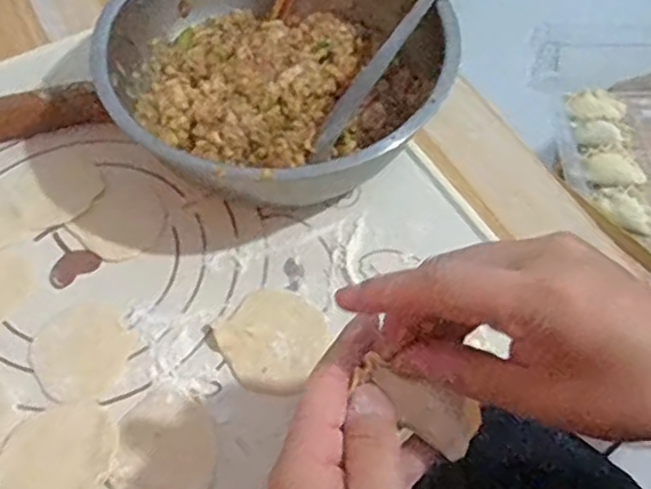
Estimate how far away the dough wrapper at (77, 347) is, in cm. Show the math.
Edge pixels: (30, 349), (136, 349)
Actual size ≈ 6.3 cm
Size in pixels = 136 - 30 = 106 px
Focal length ≈ 700 px
Distance = focal length × actual size / size in pixels = 700 × 6.3 / 106 = 41.6 cm
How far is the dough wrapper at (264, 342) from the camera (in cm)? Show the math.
Edge pixels: (210, 335), (332, 335)
Actual size ≈ 7.3 cm
Size in pixels = 332 - 210 = 122 px
Distance = focal length × actual size / size in pixels = 700 × 7.3 / 122 = 41.9 cm
